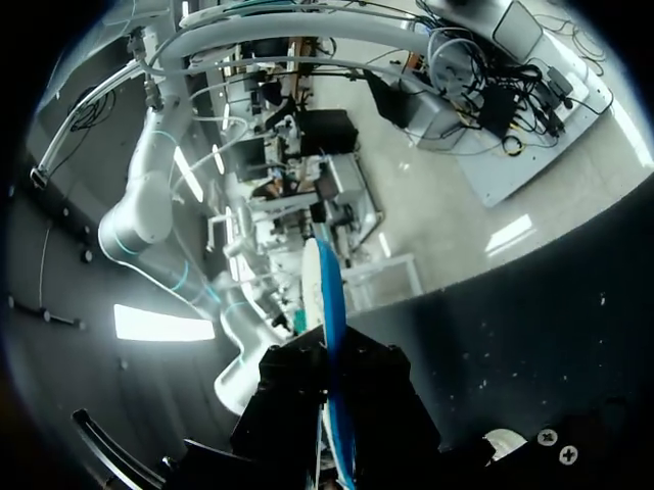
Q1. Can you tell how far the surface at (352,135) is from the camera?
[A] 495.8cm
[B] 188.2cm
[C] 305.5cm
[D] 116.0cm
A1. B

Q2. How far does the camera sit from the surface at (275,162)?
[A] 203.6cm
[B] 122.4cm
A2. A

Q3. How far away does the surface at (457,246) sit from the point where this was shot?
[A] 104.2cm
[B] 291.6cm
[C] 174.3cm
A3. A

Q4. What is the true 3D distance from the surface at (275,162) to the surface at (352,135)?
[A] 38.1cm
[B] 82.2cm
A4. B

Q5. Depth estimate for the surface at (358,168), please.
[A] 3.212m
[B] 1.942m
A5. B

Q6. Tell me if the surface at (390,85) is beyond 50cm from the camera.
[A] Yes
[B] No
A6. A

